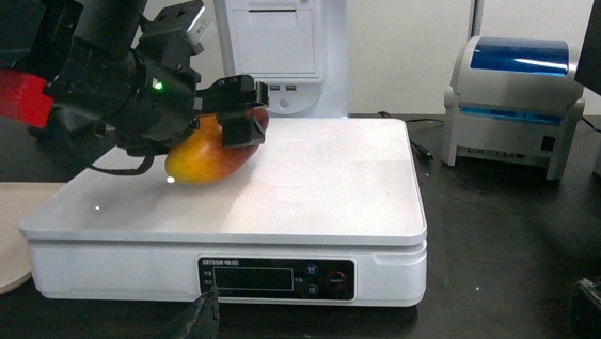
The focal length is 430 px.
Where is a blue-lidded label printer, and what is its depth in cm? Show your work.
Pixel: (512, 102)
Endpoints: (445, 94), (581, 114)
Span in pixels = √((581 − 445)² + (114 − 94)²) = 137 px
Physical span ≈ 18.2 cm
Depth = focal length × physical span ÷ span in pixels = 430 × 18.2 ÷ 137 = 57.1 cm
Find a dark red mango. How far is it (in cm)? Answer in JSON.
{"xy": [204, 160], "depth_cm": 37.9}
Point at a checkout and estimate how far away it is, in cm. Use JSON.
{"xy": [503, 250], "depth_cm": 48.3}
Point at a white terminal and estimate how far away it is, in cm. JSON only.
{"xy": [278, 36], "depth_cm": 57.8}
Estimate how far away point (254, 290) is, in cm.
36.6
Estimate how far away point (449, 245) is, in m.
0.49
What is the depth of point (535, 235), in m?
0.51
